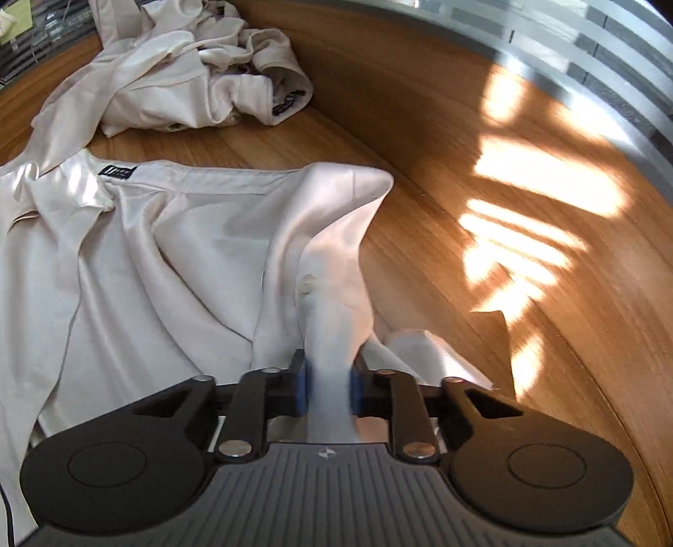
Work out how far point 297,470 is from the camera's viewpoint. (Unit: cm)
5.1
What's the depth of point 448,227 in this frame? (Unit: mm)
243
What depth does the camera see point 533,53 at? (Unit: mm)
111
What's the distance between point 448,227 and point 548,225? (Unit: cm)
9.2
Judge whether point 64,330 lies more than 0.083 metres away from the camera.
yes
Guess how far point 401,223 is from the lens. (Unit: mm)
253
